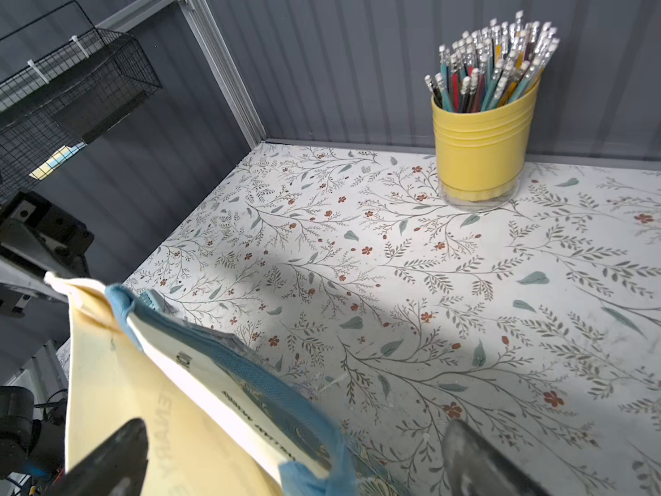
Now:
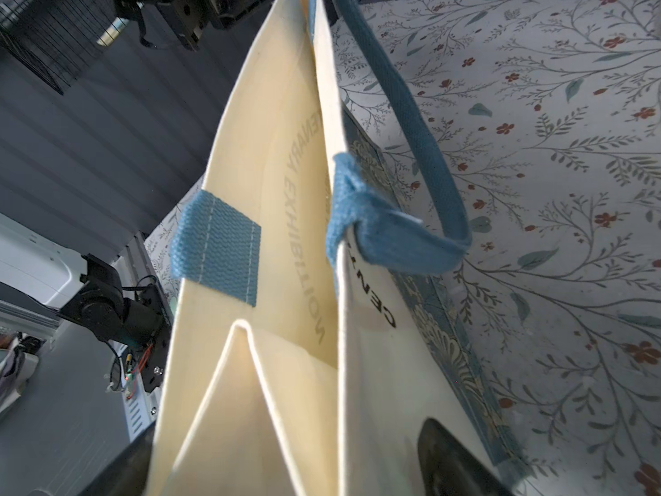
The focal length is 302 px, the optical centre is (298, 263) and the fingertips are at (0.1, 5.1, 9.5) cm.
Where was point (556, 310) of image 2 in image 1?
[405, 385]
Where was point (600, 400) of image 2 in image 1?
[434, 450]
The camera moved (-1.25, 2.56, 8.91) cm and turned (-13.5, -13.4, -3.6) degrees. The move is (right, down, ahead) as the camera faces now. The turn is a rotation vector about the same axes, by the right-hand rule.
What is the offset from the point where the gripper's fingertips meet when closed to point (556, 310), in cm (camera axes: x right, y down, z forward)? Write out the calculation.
Match in image 1: (405, 385)
Lens distortion: small
Without the rotation = (405, 385) rotated by (13.5, 13.4, 3.6) degrees = (476, 326)
Parallax in x = 476 - 556 = -80 px
Pixels from centre = 476 - 298 = 178 px
Depth = (focal length * move right - pixels from centre * move ahead) / parallax = (302 * (-1.25) - 178 * 8.91) / (-80) = (-377.5 - 1585.98) / (-80) = -1963.48 / (-80) = 24.5 cm
Right of the camera: about 21.1 cm
Down from the camera: about 3.6 cm
From the fingertips = (right, down, depth) - fingertips = (21.1, 3.6, 24.5) - (0.1, 5.1, 9.5) = (21.0, -1.5, 15.0) cm
Between the fingers? no
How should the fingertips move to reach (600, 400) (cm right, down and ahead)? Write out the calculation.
Match in image 1: (434, 450)
Lens distortion: small
Without the rotation = (434, 450) rotated by (13.5, 13.4, 3.6) degrees = (497, 390)
Parallax in x = 497 - 600 = -103 px
Pixels from centre = 497 - 298 = 199 px
Depth = (focal length * move right - pixels from centre * move ahead) / parallax = (302 * (-1.25) - 199 * 8.91) / (-103) = (-377.5 - 1773.09) / (-103) = -2150.59 / (-103) = 20.9 cm
Right of the camera: about 21.1 cm
Down from the camera: about 8.9 cm
From the fingertips = (right, down, depth) - fingertips = (21.1, 8.9, 20.9) - (0.1, 5.1, 9.5) = (21.0, 3.8, 11.4) cm
Between the fingers? no
